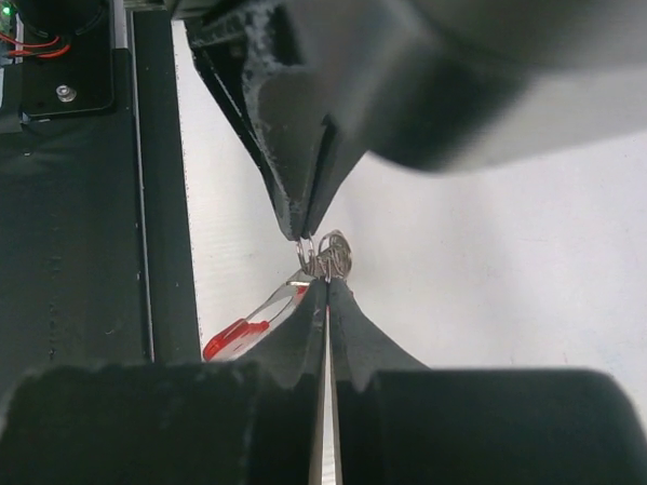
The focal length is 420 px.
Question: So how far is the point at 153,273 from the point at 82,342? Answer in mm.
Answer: ~66 mm

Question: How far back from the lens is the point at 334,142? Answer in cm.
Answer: ~12.0 cm

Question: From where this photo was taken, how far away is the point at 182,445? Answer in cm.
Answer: ~3.0 cm

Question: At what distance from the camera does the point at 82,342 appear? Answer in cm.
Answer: ~29.4 cm

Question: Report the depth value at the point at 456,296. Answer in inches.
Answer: ~12.8 in

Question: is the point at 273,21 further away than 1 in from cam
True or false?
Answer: true

